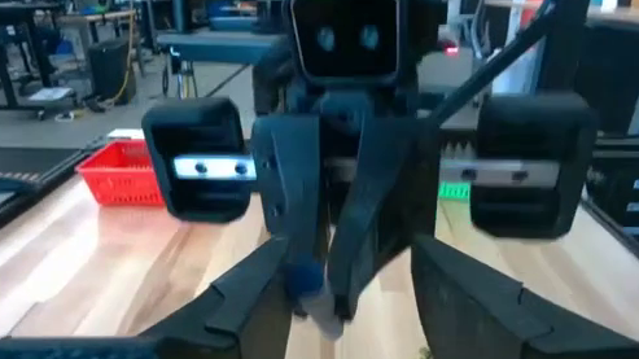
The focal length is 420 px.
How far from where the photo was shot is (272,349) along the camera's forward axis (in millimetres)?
78

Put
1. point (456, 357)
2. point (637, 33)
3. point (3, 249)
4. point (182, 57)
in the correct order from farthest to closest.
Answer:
point (637, 33), point (182, 57), point (3, 249), point (456, 357)

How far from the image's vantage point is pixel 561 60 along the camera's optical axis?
589 millimetres

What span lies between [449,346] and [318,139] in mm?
95

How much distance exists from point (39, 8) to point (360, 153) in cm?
419.0

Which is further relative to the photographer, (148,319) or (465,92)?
(465,92)

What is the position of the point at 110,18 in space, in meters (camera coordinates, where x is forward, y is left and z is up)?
(4.212, 2.122, 1.634)

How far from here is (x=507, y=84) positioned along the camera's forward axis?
25.90 inches

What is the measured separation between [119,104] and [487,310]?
167.53 inches

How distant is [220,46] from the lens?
105.8 cm

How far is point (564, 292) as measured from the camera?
39.2 cm

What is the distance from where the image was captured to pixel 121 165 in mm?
612

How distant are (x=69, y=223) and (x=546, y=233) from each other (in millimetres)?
522

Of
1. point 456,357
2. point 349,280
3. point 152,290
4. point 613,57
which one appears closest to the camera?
point 456,357

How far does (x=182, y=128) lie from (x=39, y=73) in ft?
14.579

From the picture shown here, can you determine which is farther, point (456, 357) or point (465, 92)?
point (465, 92)

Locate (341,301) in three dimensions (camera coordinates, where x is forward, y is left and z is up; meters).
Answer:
(0.120, -0.006, -0.035)

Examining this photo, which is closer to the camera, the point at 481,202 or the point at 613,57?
the point at 481,202

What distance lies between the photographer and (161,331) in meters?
0.060

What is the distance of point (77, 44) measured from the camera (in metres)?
4.302

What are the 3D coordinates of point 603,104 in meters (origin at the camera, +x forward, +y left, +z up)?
(2.299, -1.559, 0.414)

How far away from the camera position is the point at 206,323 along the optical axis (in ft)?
0.201

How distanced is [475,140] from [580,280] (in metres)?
0.322
